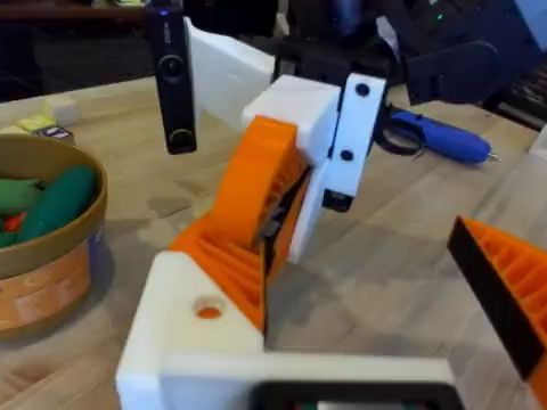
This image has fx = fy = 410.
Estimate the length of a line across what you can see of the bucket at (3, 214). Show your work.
Physical span ≈ 15.2 cm
Edges: (3, 136), (3, 339)
Span in the image = 339 − 136 = 203 px
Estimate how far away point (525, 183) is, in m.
0.64
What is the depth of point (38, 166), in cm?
33.6
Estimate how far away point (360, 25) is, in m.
0.23
